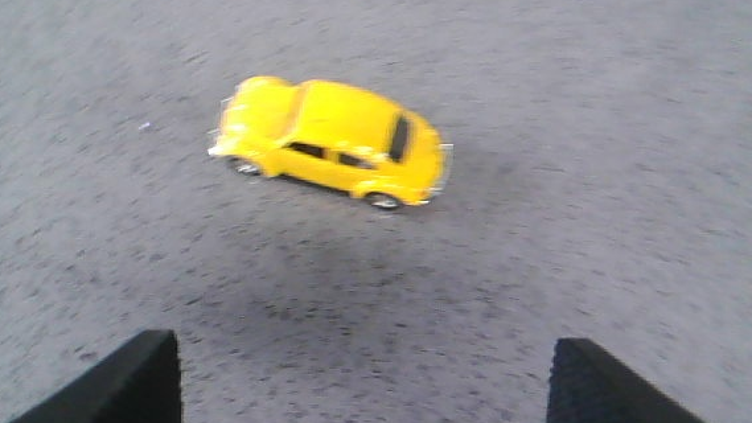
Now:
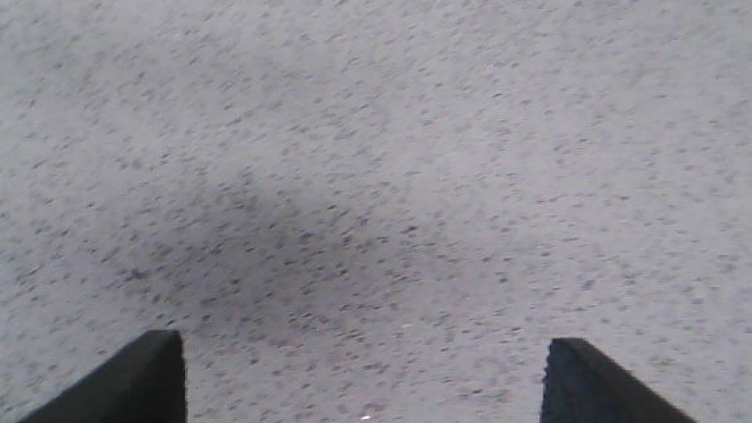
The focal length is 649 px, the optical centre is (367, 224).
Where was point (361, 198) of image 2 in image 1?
[501, 386]
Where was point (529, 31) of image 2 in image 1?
[695, 226]
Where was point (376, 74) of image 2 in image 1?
[528, 252]
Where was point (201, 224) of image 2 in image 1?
[336, 388]
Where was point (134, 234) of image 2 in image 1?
[269, 389]
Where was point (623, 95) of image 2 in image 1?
out of view
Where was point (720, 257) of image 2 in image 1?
out of view
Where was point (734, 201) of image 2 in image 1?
out of view
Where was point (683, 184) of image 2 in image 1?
out of view
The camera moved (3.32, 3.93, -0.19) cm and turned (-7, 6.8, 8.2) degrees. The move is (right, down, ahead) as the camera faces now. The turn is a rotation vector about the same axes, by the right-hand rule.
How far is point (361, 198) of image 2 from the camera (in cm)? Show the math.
In image 1: (501, 386)
Lens distortion: small
With the camera's turn undone = (501, 386) rotated by (7, -6.8, -8.2) degrees = (436, 287)
Shift in y = 287 - 198 = 89 px
Pixels from centre = 287 - 224 = 63 px
Depth = (focal length * move down - pixels from centre * move ahead) / shift = (649 * 3.93 - 63 * (-0.19)) / 89 = (2550.57 - (-11.97)) / 89 = 2562.54 / 89 = 28.8 cm
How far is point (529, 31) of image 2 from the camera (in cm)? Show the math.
In image 1: (695, 226)
Lens distortion: small
With the camera's turn undone = (695, 226) rotated by (7, -6.8, -8.2) degrees = (598, 109)
Shift in y = 109 - 31 = 78 px
Pixels from centre = 109 - 224 = -115 px
Depth = (focal length * move down - pixels from centre * move ahead) / shift = (649 * 3.93 - (-115) * (-0.19)) / 78 = (2550.57 - 21.85) / 78 = 2528.72 / 78 = 32.4 cm
